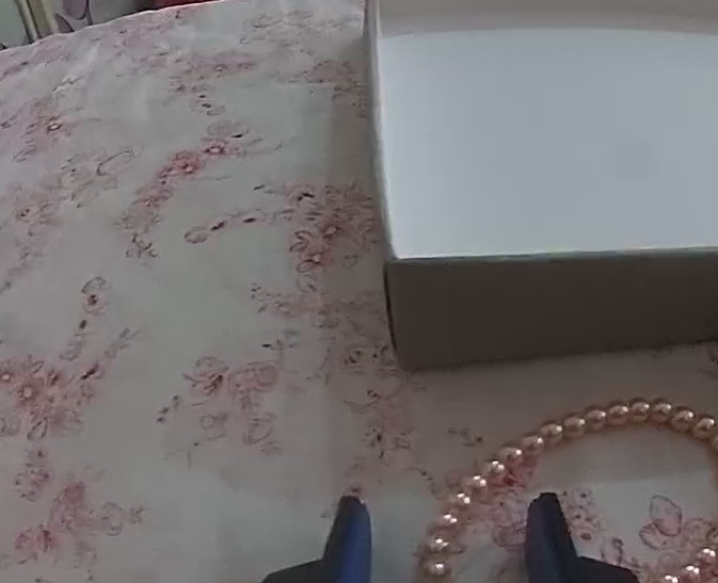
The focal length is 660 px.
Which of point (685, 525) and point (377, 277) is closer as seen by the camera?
point (685, 525)

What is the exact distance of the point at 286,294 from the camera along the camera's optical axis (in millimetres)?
172

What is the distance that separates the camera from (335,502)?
5.10 inches

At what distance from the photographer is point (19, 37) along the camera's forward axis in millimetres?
1229

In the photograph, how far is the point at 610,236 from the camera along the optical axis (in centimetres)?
17.2

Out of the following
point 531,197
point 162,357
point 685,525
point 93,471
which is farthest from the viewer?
point 531,197

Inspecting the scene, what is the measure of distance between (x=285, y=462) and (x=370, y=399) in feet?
0.079

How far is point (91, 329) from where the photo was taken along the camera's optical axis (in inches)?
6.81

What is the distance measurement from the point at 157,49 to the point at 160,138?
93mm

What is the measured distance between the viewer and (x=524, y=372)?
5.75 inches

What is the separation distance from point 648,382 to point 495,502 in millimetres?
48

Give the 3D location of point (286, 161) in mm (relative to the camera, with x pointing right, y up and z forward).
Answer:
(-25, 43, 215)

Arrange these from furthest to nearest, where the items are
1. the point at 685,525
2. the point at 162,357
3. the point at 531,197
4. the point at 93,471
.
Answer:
1. the point at 531,197
2. the point at 162,357
3. the point at 93,471
4. the point at 685,525

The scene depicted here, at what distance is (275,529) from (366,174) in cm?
11.6

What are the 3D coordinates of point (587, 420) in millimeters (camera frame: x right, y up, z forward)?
(50, -28, 135)

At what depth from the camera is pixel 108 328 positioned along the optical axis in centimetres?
17.2

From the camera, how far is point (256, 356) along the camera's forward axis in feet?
0.522

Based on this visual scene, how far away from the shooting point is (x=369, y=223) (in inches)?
7.41

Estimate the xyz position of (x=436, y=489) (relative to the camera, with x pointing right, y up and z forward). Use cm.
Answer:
(1.5, -4.0, 12.9)

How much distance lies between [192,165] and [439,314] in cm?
12.4

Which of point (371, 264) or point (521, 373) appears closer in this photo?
point (521, 373)

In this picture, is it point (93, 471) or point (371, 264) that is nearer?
point (93, 471)

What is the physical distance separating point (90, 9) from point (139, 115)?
158.2 centimetres
